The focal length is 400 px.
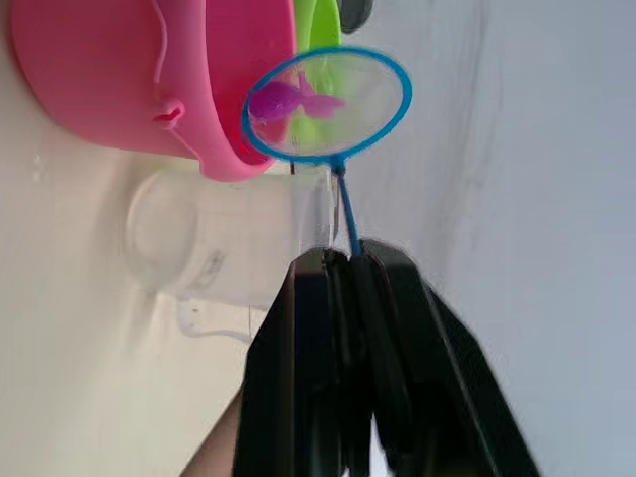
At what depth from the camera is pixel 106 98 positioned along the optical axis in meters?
0.15

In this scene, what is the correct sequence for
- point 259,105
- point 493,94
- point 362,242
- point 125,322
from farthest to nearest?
point 493,94
point 125,322
point 259,105
point 362,242

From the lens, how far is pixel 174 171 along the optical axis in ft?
0.82

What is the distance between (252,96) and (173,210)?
0.315ft

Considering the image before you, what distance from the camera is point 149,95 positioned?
0.14 meters

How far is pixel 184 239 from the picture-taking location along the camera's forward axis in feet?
0.77

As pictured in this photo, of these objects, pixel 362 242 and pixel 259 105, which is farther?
pixel 259 105

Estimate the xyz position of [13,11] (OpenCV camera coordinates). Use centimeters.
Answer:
(-12.0, -9.0, 15.5)

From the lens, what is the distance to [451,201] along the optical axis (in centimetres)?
73.6

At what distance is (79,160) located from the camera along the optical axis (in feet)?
0.67

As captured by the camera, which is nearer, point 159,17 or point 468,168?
point 159,17

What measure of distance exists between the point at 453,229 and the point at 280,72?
629 mm

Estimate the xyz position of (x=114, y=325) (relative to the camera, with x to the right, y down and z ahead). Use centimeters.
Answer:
(-12.6, 5.4, 24.6)

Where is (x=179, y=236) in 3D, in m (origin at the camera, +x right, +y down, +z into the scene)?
(-0.082, -0.001, 0.236)

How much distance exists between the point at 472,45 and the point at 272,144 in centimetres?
64.0

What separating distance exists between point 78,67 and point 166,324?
7.74 inches

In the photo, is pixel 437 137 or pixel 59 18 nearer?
pixel 59 18

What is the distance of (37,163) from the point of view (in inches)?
7.08

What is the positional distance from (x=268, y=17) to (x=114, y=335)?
0.21m

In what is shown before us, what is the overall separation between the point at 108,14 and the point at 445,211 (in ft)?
2.23

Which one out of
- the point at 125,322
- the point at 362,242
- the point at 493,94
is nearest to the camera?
the point at 362,242

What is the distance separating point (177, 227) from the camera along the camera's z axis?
236 mm

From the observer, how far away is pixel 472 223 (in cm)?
73.3
